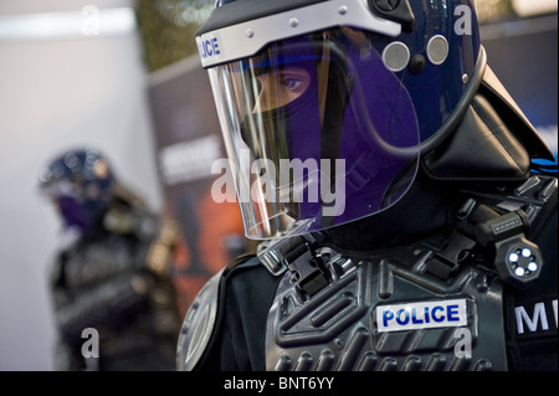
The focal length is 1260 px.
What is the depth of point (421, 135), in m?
1.656
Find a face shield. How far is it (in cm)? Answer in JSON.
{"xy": [316, 132], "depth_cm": 166.2}
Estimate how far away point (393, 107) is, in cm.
165.9
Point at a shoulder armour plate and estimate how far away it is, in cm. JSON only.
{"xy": [198, 325], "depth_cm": 176.4}
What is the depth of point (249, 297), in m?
1.735
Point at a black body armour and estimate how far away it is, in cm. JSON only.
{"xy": [390, 298], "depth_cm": 161.8}
